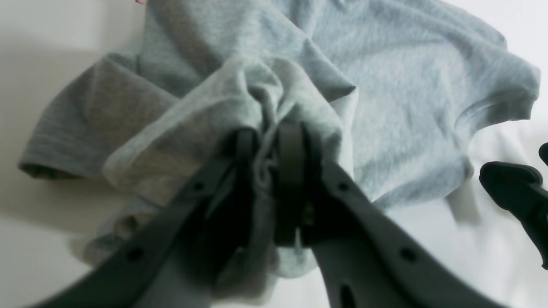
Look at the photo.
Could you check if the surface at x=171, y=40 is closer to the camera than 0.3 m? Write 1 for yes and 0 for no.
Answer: 1
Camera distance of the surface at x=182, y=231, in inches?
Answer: About 2.8 in.
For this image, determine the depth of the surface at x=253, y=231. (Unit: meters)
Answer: About 0.103 m.
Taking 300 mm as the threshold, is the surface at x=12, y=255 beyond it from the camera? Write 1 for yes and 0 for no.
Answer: 0
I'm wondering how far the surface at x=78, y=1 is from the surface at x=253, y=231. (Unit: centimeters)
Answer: About 27.7 cm.
